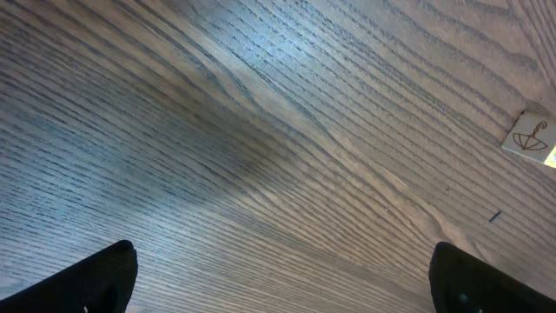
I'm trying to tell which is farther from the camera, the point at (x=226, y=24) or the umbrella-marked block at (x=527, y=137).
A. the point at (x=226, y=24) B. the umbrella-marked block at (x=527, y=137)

B.

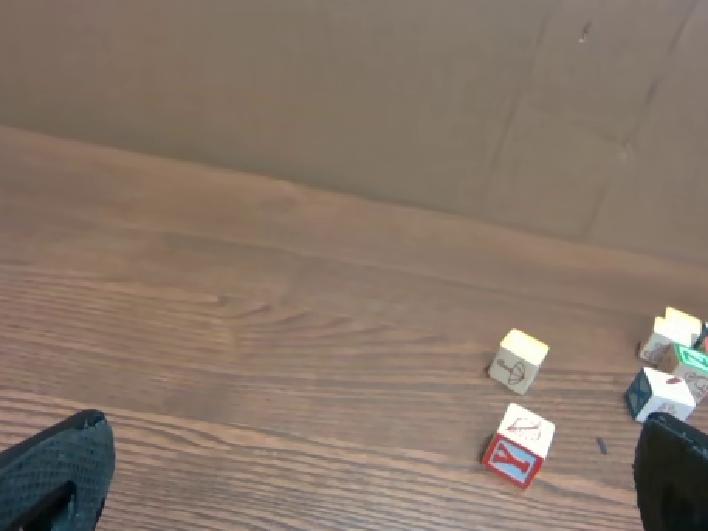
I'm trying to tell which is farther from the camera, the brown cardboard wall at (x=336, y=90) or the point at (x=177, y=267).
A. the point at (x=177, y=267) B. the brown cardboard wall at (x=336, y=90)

B.

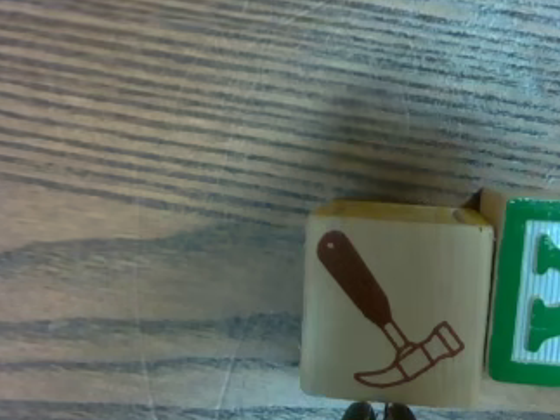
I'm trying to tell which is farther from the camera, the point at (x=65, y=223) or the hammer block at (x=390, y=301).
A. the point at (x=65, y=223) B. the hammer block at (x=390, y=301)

A.

